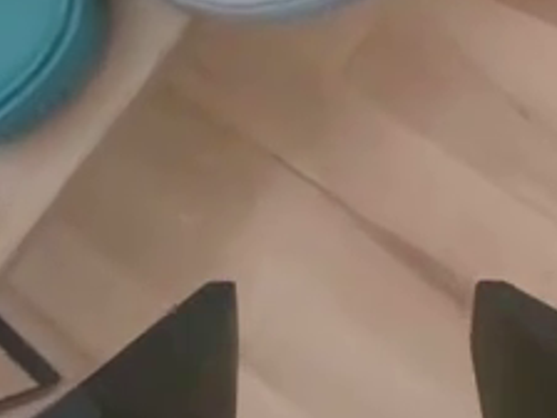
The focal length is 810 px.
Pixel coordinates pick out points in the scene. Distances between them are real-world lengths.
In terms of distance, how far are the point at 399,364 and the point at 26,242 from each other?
0.614 feet

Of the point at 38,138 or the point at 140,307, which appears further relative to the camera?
the point at 140,307

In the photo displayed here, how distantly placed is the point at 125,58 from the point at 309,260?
0.163 metres

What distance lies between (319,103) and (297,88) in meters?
0.014

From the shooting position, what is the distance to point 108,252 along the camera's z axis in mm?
420

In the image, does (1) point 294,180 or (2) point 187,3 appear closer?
(2) point 187,3

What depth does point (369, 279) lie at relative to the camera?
39.0cm

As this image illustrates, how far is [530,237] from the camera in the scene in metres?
0.373

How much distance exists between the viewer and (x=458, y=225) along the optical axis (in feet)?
1.249

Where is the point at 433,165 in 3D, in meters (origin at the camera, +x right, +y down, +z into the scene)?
(0.074, -0.021, 0.384)

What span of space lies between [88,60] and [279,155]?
0.525 feet

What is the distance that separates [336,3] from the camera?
0.762ft

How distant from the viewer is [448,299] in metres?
0.381

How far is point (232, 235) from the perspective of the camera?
405 millimetres

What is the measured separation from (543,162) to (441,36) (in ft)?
0.251

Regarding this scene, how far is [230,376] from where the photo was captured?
98 millimetres

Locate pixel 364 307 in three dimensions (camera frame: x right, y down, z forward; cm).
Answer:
(4.1, 4.6, 39.0)

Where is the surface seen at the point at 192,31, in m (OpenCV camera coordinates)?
(-0.029, -0.060, 0.272)

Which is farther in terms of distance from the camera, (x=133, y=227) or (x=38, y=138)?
(x=133, y=227)

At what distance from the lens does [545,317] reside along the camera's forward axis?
0.094 meters

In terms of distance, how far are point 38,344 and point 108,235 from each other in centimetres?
6.9
